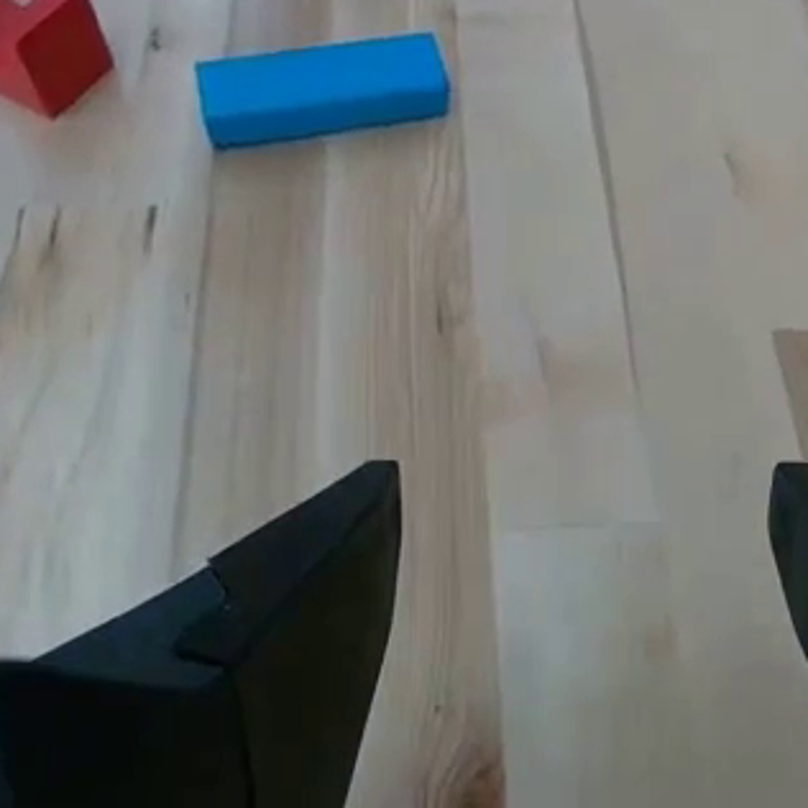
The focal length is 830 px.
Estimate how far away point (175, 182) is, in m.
0.250
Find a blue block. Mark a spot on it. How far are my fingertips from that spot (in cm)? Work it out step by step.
Where the fingertips would meet: at (590, 501), depth ≈ 11.0 cm
Blue block: at (320, 88), depth ≈ 25.4 cm
Forward = object depth - fingertip depth = 25.4 - 11.0 = 14.4 cm
Right of the fingertips ≈ -7.0 cm
Down from the fingertips ≈ -10.2 cm
Distance = √(forward² + right² + down²) = √(14.4² + (-7.0)² + (-10.2)²) = 19.0 cm
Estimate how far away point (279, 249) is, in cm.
24.3
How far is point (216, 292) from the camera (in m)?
0.234
